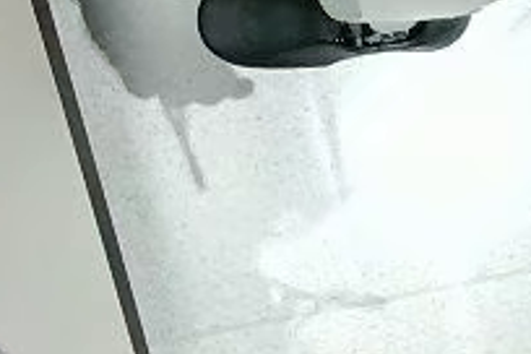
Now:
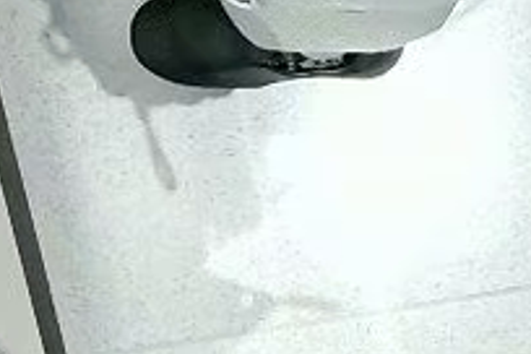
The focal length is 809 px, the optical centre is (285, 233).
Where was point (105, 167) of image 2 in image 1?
[176, 153]
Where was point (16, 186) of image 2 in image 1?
[94, 178]
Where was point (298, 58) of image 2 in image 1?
[366, 32]
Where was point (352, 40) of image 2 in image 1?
[436, 4]
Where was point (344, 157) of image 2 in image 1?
[413, 131]
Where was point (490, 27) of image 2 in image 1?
out of view
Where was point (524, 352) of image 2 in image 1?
out of view
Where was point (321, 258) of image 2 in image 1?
[392, 235]
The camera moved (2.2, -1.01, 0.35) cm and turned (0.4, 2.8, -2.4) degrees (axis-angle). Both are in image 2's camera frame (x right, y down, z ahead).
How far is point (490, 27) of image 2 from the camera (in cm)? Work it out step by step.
Same point in image 1: out of view, so can't triangulate
Depth by eye ≈ 54.8 cm
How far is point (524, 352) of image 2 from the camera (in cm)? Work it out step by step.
Same point in image 1: out of view, so can't triangulate
Depth by eye ≈ 59.9 cm
